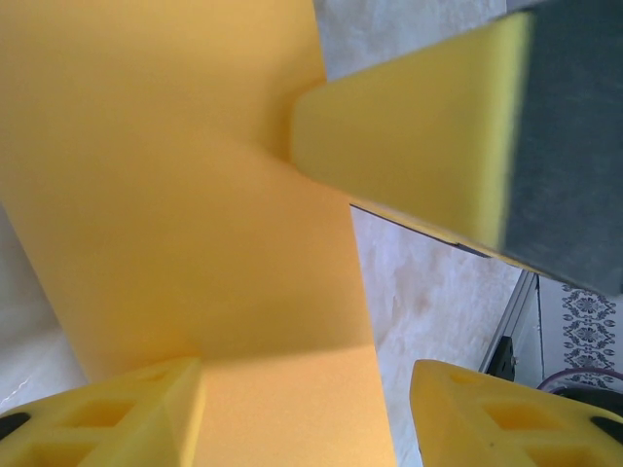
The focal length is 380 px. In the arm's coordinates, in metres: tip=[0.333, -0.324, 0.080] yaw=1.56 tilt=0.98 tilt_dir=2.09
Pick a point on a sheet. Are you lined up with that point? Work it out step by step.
Sheet: at (175, 195)
Where the gripper would land if lowered vertically: (281, 368)
Error right in the picture ≈ -0.019 m
Error up in the picture ≈ 0.044 m
Picture right, in the arm's axes = (cos(yaw), sin(yaw)) = (cos(1.56), sin(1.56)) = (0.011, 1.000)
Picture up, in the arm's axes = (-sin(yaw), cos(yaw)) = (-1.000, 0.011)
Move = error right · picture right + error up · picture up = -0.019 · (0.011, 1.000) + 0.044 · (-1.000, 0.011) = (-0.044, -0.019) m
Target = tip + move = (0.333, -0.324) + (-0.044, -0.019) = (0.289, -0.343) m
Distance to move = √((-0.044)² + (-0.019)²) = 0.048 m
Lined up (within 0.02 m)? 0.048 ≥ 0.02, so no
